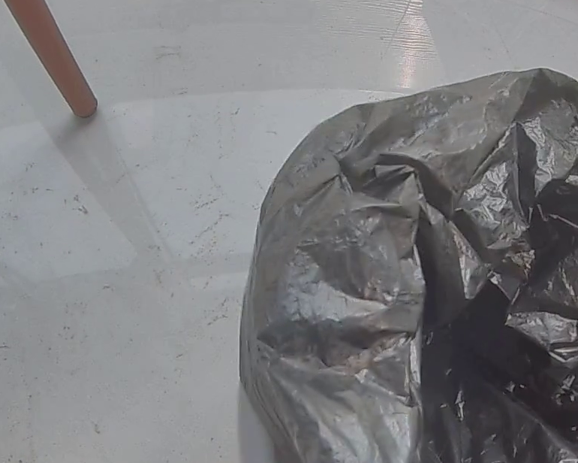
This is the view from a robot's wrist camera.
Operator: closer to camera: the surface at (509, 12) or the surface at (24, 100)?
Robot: That's the surface at (24, 100).
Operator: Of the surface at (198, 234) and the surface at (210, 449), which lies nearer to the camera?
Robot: It looks like the surface at (210, 449) is nearer.
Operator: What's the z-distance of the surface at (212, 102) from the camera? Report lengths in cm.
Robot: Close to 41.5 centimetres.
